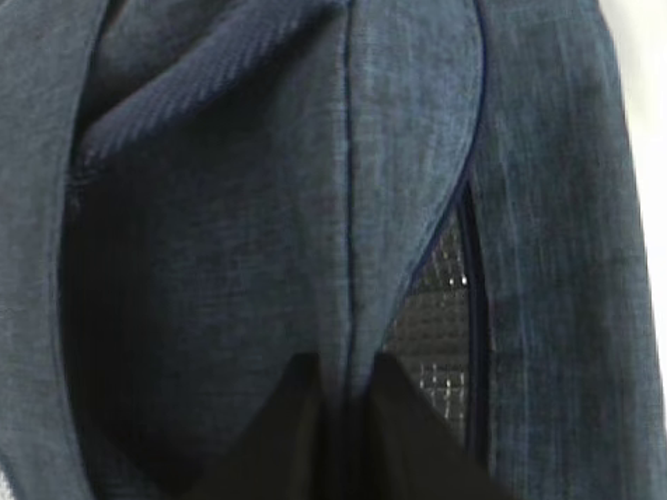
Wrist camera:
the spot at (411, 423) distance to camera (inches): 3.7
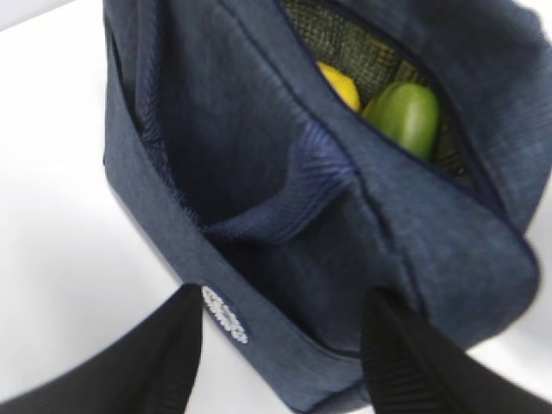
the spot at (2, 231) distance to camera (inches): 12.1
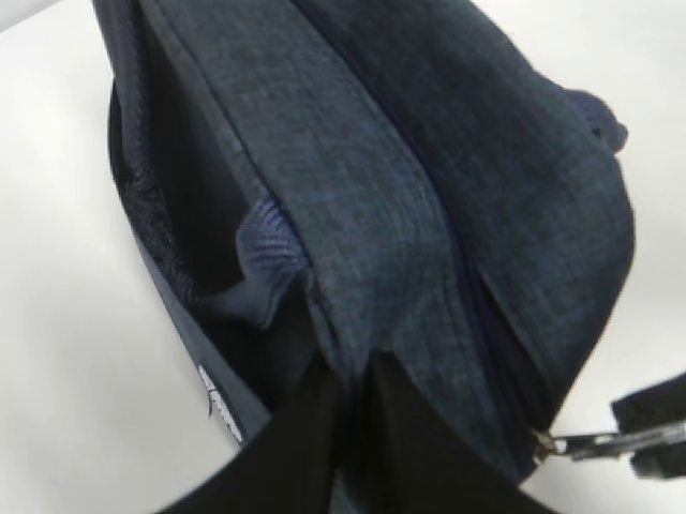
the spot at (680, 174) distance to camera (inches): 14.6
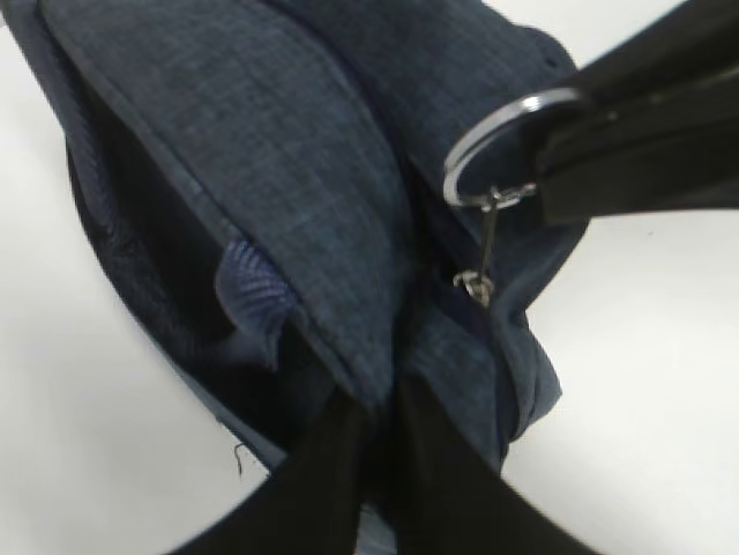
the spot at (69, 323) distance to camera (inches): 12.4
